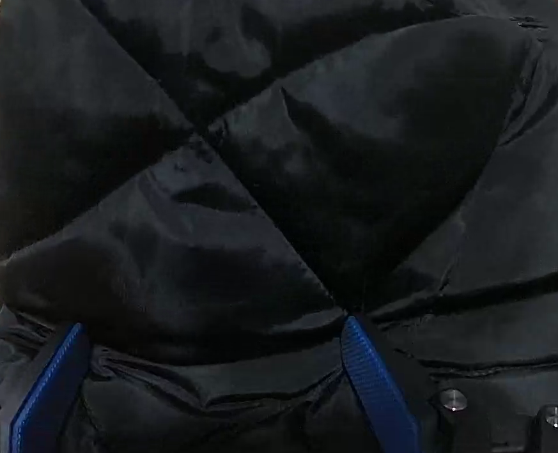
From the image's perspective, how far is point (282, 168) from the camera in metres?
0.106

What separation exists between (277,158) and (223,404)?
0.072 meters

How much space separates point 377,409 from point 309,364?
0.117 ft

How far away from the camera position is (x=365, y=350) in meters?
0.093

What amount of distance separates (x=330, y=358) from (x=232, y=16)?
0.103 m

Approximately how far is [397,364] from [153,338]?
68mm

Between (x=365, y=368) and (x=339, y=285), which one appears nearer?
(x=365, y=368)

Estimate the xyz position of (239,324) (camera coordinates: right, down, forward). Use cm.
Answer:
(-1.1, 2.8, 10.9)

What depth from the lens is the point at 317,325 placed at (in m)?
0.113

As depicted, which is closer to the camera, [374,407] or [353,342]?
[374,407]

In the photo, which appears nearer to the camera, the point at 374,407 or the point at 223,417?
the point at 374,407

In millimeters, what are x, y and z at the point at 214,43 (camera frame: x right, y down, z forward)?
(-16, -50, 98)

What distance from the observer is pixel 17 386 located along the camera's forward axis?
0.066 meters

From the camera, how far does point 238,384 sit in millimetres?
108

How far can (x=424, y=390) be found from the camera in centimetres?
7.3

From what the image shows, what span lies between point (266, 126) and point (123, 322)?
0.225 ft

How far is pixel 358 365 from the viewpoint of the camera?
0.096 m

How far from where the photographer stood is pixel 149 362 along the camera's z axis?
109 millimetres

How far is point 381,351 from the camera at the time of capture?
9.0 centimetres

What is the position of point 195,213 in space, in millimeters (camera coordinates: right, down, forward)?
(-22, -3, 102)
